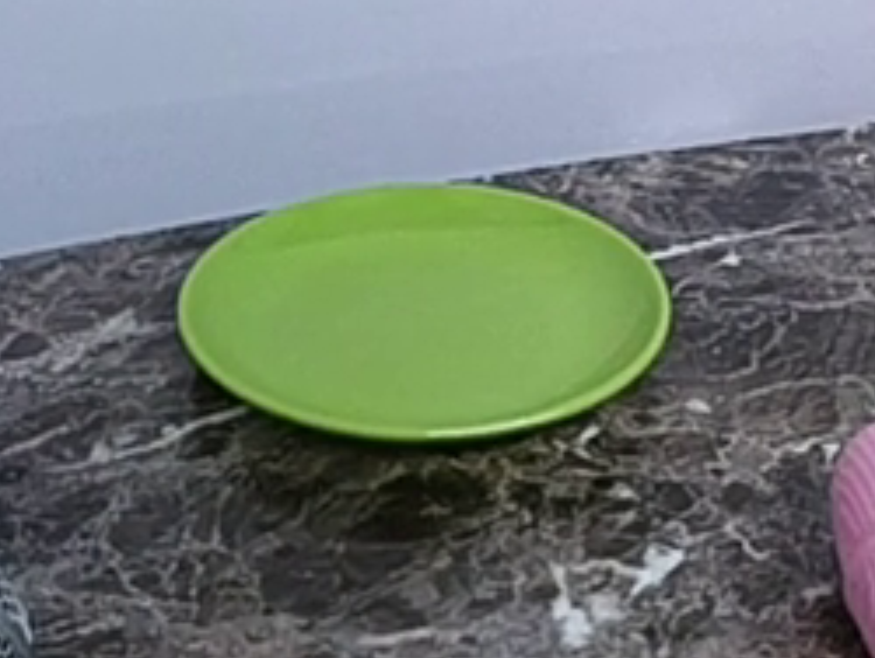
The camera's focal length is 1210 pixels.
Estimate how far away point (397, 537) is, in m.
0.302
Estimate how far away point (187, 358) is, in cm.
37.7
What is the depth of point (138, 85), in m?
0.458
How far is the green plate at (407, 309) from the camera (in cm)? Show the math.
Real size ~ 14.8 cm
Edges: (180, 313), (670, 313)
Size in pixels = 670 - 180 = 490 px
Distance = focal length * real size / size in pixels = 1210 * 14.8 / 490 = 36.5 cm
